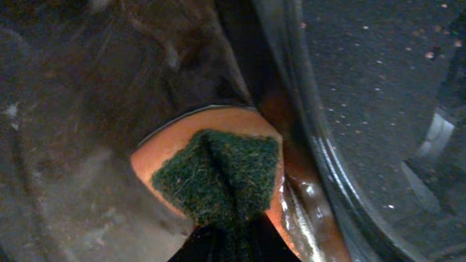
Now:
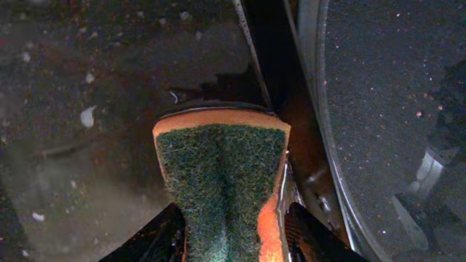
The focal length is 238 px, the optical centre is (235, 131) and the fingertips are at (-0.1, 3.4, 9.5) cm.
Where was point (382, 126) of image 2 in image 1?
[382, 76]
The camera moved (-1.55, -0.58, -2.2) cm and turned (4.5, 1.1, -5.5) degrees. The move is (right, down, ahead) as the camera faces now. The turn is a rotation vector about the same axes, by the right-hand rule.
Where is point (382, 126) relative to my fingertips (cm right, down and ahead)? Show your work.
Match in image 1: (382, 76)
Lens distortion: small
With the camera's turn undone = (382, 76) rotated by (-4.5, -1.1, 5.5) degrees = (378, 110)
Shift in y = 110 - 126 = -16 px
Pixels from centre = 110 - 131 = -21 px
Depth = (focal length * move down - pixels from centre * move ahead) / shift = (238 * (-0.58) - (-21) * (-2.2)) / (-16) = (-138.04 - 46.2) / (-16) = -184.24 / (-16) = 11.5 cm
Right of the camera = (x - centre x) * depth / focal length = (382 - 235) * 11.5 / 238 = 7.1 cm
Down from the camera = (y - centre y) * depth / focal length = (126 - 131) * 11.5 / 238 = -0.2 cm
Offset = (right, down, depth) - fingertips = (7.1, -0.2, 11.5) - (-0.1, 3.4, 9.5) = (7.2, -3.6, 2.0) cm
Between the fingers? no
